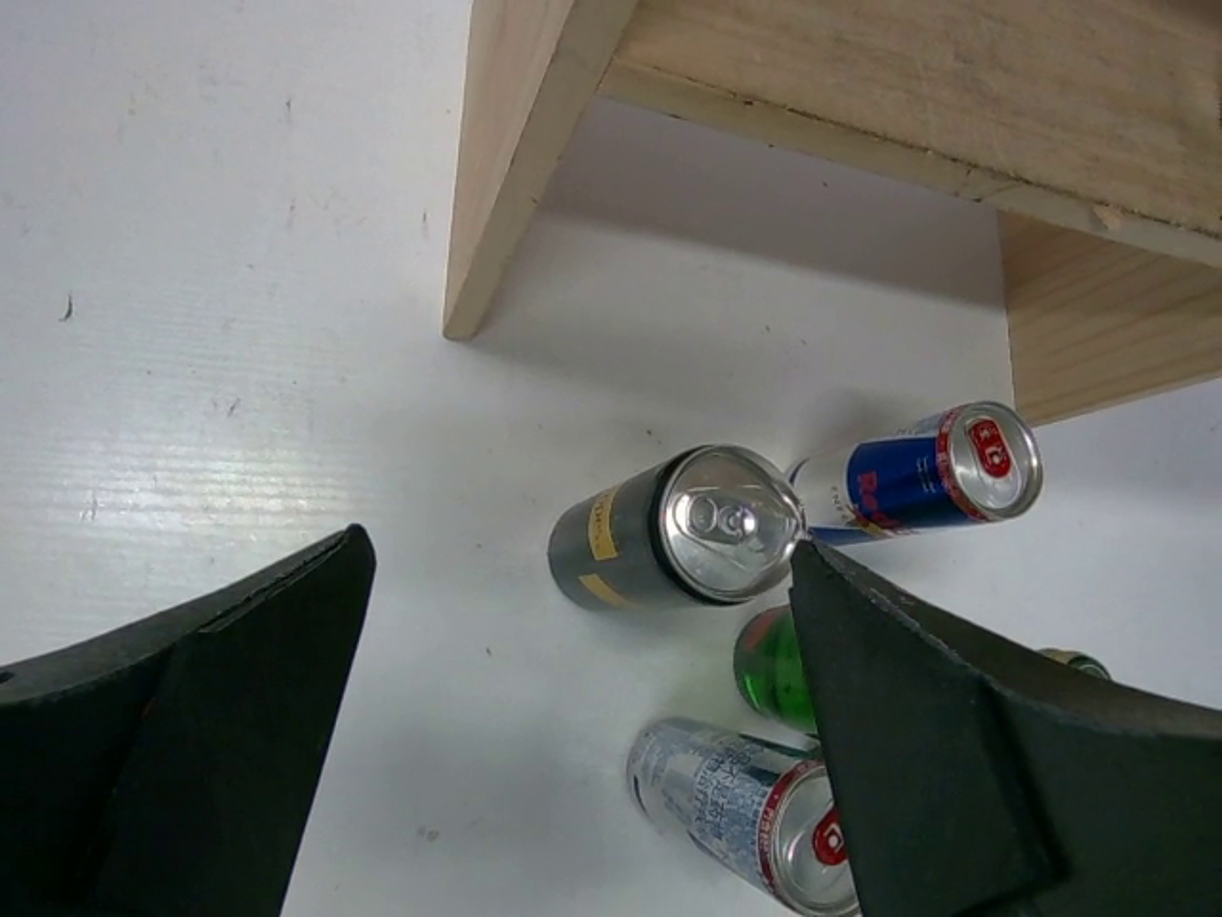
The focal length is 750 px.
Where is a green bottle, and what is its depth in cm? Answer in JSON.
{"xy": [770, 679], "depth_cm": 36.8}
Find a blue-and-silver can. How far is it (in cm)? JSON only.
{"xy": [965, 467], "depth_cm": 31.3}
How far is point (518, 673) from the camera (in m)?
0.362
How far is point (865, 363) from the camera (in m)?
0.469
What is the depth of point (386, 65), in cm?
39.7
